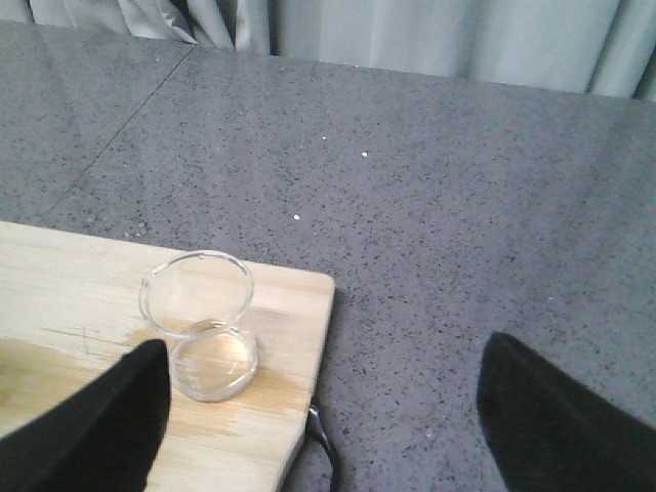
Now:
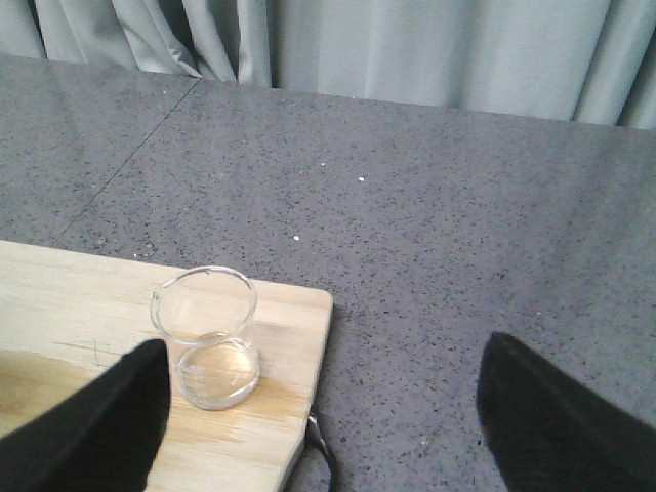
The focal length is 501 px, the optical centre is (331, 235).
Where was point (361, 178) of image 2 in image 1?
[364, 154]
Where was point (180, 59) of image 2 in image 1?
[174, 24]
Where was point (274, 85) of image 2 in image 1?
[273, 52]
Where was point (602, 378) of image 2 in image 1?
[616, 368]
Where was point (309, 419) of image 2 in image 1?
[309, 412]
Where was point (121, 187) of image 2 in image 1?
[112, 161]
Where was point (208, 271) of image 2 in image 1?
[201, 255]
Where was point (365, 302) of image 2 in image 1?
[368, 286]
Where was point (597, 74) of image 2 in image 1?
[614, 43]
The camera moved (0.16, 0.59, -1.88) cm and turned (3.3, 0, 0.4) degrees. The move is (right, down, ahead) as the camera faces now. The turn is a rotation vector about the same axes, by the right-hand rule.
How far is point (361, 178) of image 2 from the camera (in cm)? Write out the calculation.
Same point in image 1: (364, 154)
Lens distortion: small
With the camera's turn undone = (364, 154) rotated by (-3.3, 0, -0.4) degrees = (363, 183)
Parallax in y = 183 - 178 = 5 px, too small to triangulate
Depth by eye ~ 46.4 cm
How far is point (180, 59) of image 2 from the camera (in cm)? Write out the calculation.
Same point in image 1: (174, 24)
Lens distortion: small
With the camera's turn undone = (174, 24) rotated by (-3.3, 0, -0.4) degrees = (176, 58)
Parallax in x = 176 - 180 = -4 px, too small to triangulate
Depth by eye ~ 59.9 cm
